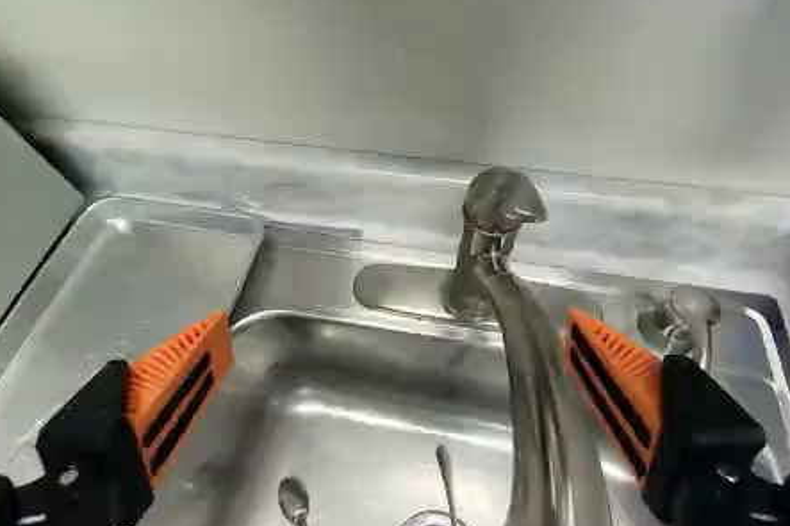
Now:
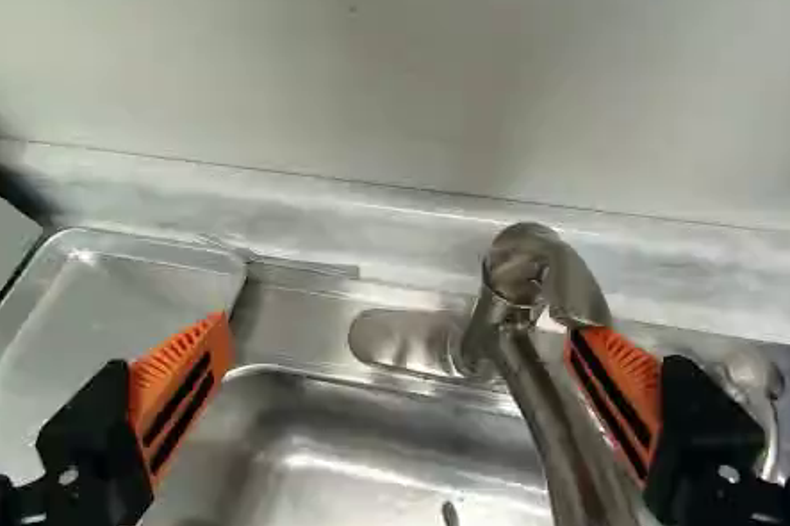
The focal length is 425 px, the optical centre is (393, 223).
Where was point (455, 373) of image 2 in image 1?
[445, 314]
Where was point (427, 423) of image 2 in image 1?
[422, 369]
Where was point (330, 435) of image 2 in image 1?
[336, 385]
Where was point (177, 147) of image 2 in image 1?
[205, 122]
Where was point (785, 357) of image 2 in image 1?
[729, 300]
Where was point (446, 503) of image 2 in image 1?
[440, 446]
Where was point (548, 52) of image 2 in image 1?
[515, 33]
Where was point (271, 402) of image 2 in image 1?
[285, 350]
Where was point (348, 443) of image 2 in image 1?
[352, 392]
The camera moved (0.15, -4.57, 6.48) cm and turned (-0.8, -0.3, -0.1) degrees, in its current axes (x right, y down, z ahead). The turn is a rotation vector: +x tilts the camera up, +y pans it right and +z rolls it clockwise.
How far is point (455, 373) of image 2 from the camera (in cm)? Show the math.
Match in image 1: (445, 314)
Lens distortion: small
Corrected for the turn = (445, 314) rotated by (0.8, 0.3, 0.1) degrees = (447, 308)
Parallax in y = 308 - 373 = -65 px
Pixels from centre = 308 - 223 = 85 px
Depth = (focal length · move down - pixels from centre · move ahead) / parallax = (425 · (-4.57) - 85 · 6.48) / (-65) = (-1942.25 - 550.8) / (-65) = -2493.05 / (-65) = 38.4 cm
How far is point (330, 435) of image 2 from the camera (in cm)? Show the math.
Match in image 1: (336, 385)
Lens distortion: small
Corrected for the turn = (336, 385) rotated by (0.8, 0.3, 0.1) degrees = (338, 378)
Parallax in y = 378 - 435 = -57 px
Pixels from centre = 378 - 223 = 155 px
Depth = (focal length · move down - pixels from centre · move ahead) / parallax = (425 · (-4.57) - 155 · 6.48) / (-57) = (-1942.25 - 1004.4) / (-57) = -2946.65 / (-57) = 51.7 cm
